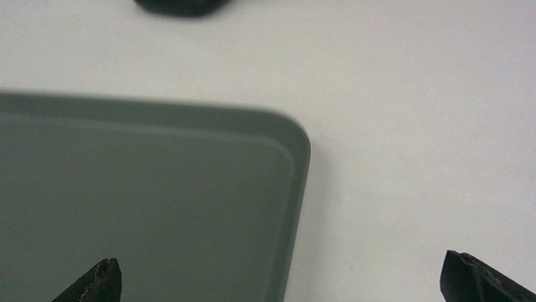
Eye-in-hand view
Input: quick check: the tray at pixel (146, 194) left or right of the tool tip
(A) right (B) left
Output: (B) left
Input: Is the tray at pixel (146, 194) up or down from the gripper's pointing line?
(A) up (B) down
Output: (B) down
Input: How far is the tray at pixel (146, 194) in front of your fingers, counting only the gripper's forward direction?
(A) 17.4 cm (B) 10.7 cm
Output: (B) 10.7 cm
